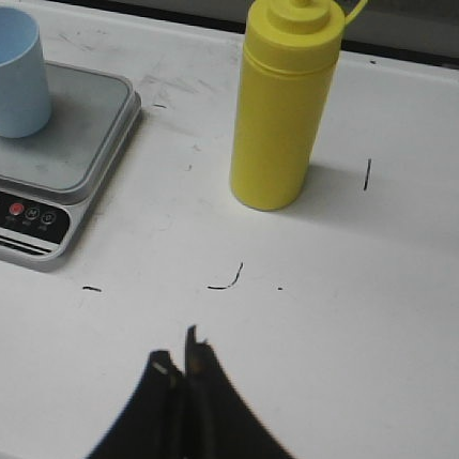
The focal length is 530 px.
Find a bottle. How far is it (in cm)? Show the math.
Position in the image: (280, 105)
Endpoints: (240, 80), (323, 109)
Apparent size = sqrt((323 - 240)^2 + (109 - 80)^2) = 88 px
True size ≈ 6.1 cm
Distance from the camera = focal length * true size / apparent size = 530 * 6.1 / 88 = 36.7 cm
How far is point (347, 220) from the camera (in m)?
0.448
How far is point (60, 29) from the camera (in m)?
0.603
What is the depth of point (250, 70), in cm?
34.4
